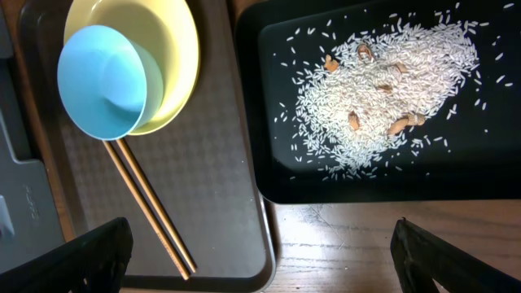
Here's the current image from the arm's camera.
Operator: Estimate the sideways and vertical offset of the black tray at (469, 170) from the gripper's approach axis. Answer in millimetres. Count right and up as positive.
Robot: +194, -50
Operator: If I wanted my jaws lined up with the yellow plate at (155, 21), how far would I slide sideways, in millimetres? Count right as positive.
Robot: -119
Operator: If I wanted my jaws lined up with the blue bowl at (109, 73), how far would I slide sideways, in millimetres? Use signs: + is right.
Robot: -187
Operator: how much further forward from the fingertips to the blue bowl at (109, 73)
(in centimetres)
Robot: 26.1
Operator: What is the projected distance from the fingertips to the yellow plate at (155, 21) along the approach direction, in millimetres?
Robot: 259
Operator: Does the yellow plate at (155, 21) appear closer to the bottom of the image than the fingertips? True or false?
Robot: False
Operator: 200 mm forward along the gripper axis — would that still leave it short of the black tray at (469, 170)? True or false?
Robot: False
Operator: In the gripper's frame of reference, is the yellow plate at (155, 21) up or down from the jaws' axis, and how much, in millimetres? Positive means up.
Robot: +75
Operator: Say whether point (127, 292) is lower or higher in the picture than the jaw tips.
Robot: Lower
